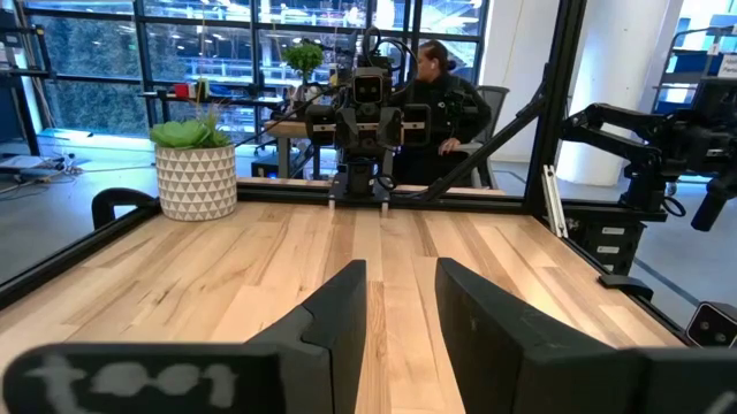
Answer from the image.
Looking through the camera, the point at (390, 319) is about 42 centimetres away.
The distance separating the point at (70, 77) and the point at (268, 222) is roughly 465 centimetres.
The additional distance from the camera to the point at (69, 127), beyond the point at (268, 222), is 341 centimetres.
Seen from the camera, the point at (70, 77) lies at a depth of 392 centimetres.
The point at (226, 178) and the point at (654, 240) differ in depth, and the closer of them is the point at (226, 178).
